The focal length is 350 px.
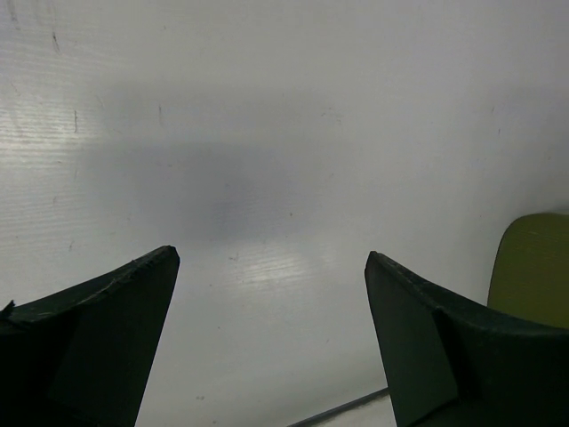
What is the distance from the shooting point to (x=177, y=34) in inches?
11.22

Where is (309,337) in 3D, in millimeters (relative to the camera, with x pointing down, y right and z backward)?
(146, 31, -423)

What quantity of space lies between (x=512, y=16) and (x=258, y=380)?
556mm

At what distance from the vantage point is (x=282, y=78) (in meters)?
0.33

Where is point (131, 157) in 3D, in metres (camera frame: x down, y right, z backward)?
(-0.049, -0.129, -0.292)

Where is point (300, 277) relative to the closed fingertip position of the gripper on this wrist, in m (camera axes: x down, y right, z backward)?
(0.052, 0.025, -0.247)

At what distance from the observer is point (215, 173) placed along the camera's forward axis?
326 millimetres

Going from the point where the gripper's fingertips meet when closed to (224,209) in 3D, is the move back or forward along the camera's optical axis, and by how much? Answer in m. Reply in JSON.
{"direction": "forward", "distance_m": 0.189}

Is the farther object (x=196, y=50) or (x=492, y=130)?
(x=492, y=130)

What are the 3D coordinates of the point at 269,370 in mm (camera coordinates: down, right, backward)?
(180, -17, -409)

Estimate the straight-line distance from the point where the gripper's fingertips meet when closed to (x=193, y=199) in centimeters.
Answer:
19.3

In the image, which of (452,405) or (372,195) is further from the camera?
(372,195)

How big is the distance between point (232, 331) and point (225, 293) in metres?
0.05

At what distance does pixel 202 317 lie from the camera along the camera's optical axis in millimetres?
355

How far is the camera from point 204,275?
1.133 feet

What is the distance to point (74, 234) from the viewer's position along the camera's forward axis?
0.29 m

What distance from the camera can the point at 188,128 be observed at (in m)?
0.31

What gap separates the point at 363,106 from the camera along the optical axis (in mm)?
379

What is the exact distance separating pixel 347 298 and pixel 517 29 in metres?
0.42

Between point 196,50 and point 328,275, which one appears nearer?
point 196,50

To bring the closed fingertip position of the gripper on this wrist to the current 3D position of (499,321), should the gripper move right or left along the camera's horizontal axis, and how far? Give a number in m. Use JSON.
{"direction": "right", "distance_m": 0.052}

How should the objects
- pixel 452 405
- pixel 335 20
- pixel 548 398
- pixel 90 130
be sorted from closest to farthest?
pixel 548 398, pixel 452 405, pixel 90 130, pixel 335 20

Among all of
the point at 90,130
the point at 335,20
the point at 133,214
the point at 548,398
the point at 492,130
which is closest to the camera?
the point at 548,398

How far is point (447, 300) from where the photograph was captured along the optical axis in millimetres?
90

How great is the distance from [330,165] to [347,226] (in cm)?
7.6

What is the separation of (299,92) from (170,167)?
0.474ft

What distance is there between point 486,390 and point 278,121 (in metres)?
0.31
